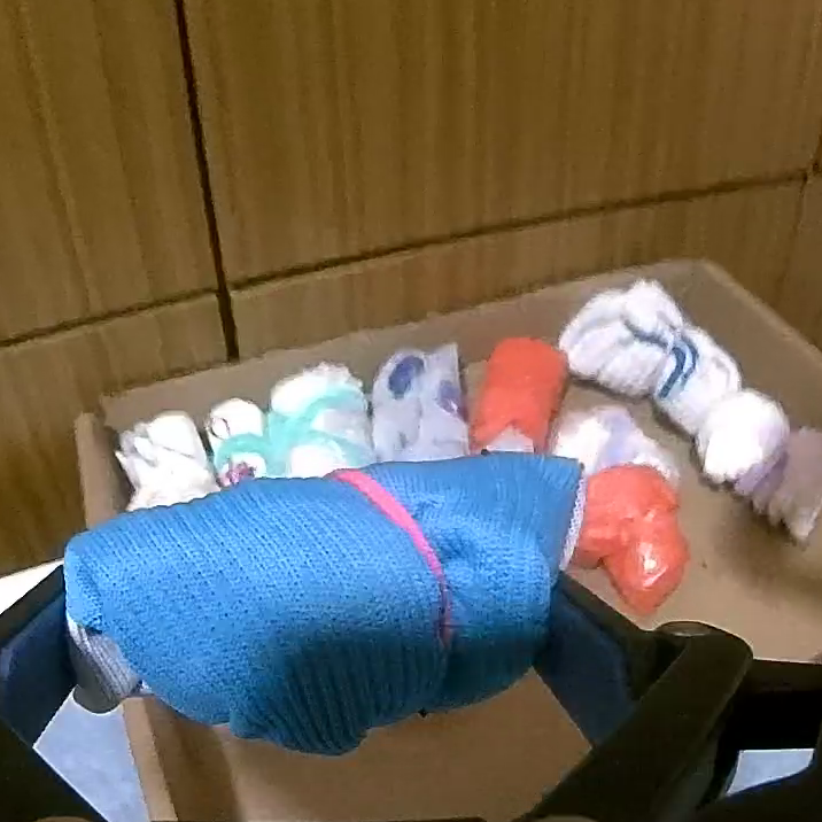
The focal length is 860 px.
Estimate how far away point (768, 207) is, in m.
0.416
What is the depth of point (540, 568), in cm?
12.2
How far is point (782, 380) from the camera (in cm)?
34.9
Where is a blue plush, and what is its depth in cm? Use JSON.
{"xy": [279, 612], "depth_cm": 11.1}
